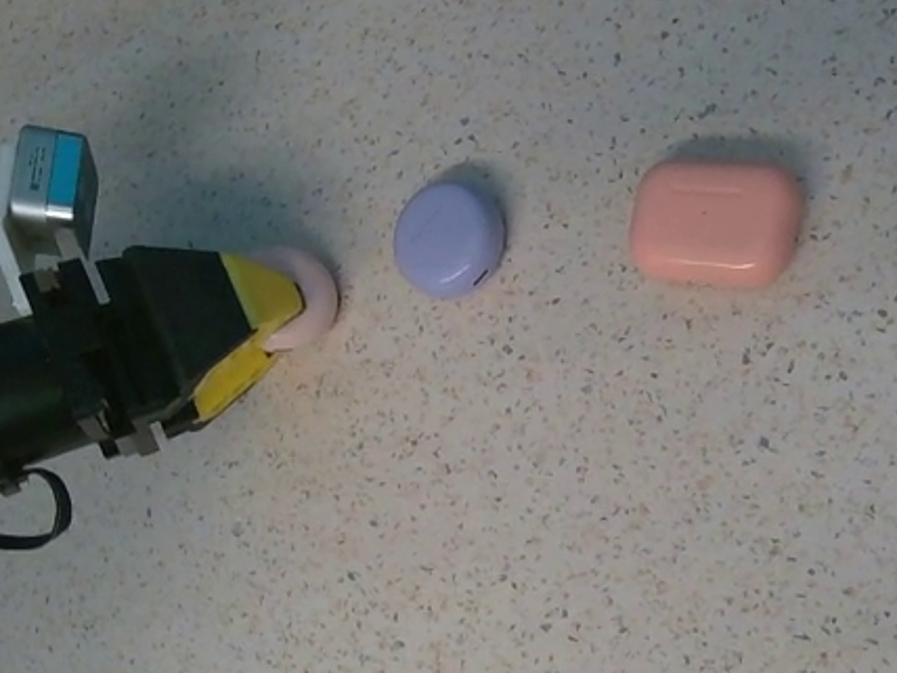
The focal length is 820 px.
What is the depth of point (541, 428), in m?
0.33
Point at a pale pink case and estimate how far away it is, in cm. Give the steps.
Pixel: (713, 223)
Opposite edges: (634, 217), (799, 229)
Apparent size = sqrt((799 - 634)^2 + (229 - 217)^2) = 165 px
Physical size: about 5.8 cm
Distance from the camera = focal length * physical size / apparent size = 820 * 5.8 / 165 = 28.8 cm
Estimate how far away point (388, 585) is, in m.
0.36
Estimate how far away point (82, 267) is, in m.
0.32
